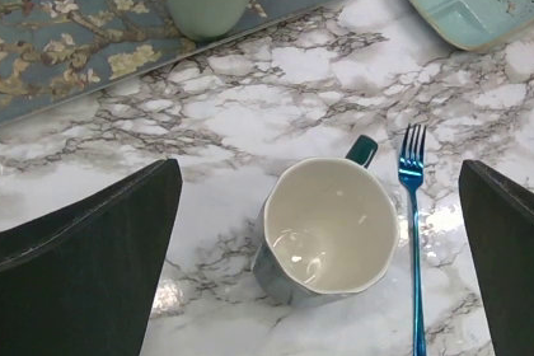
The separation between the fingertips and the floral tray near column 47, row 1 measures thirty-eight centimetres.
